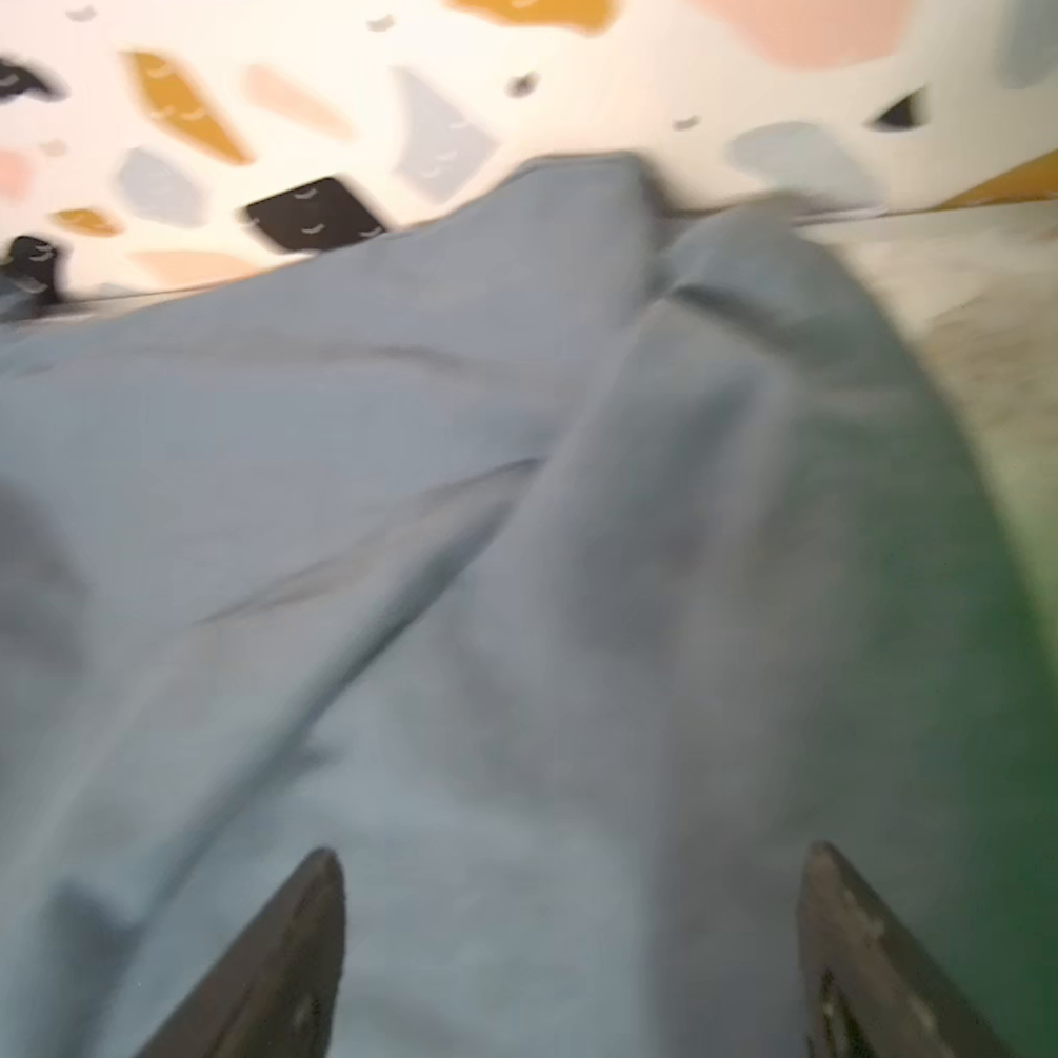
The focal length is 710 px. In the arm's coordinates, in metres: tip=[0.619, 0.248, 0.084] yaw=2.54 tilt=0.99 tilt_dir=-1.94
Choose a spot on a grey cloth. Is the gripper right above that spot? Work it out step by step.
Grey cloth: at (478, 553)
Where the gripper would land: (661, 878)
Gap right in the picture ≈ -0.042 m
Gap up in the picture ≈ 0.070 m
Picture right, in the arm's axes = (cos(yaw), sin(yaw)) = (cos(2.54), sin(2.54)) = (-0.824, 0.566)
Picture up, in the arm's axes = (-sin(yaw), cos(yaw)) = (-0.566, -0.824)
Move = gap right * picture right + gap up * picture up = -0.042 * (-0.824, 0.566) + 0.070 * (-0.566, -0.824) = (-0.005, -0.081) m
Target = tip + move = (0.619, 0.248) + (-0.005, -0.081) = (0.614, 0.167) m
Distance to move = sqrt((-0.005)^2 + (-0.081)^2) = 0.081 m
Lined up (within 0.02 m)? 0.081 >= 0.02, so no
